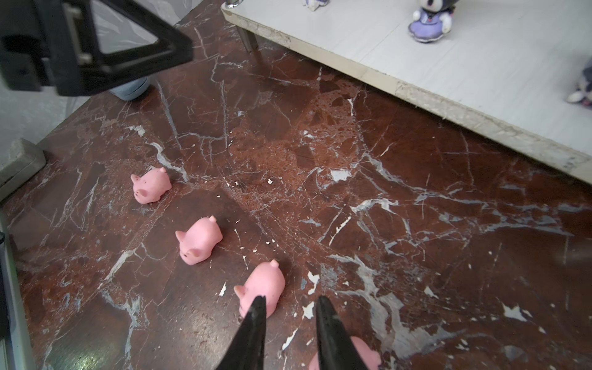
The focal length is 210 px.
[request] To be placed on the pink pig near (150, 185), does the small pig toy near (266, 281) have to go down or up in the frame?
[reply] up
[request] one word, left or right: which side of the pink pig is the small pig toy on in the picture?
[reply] right
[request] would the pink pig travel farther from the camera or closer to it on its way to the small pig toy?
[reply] closer
